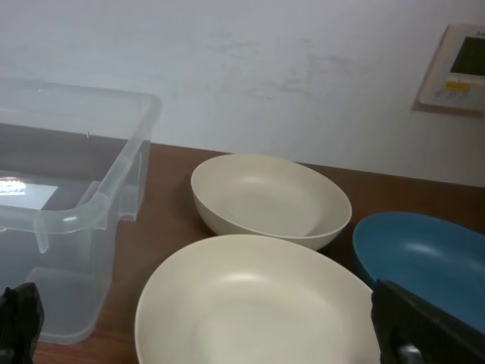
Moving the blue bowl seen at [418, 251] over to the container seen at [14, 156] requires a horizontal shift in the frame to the left.
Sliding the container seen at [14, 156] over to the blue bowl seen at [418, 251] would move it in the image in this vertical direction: down.
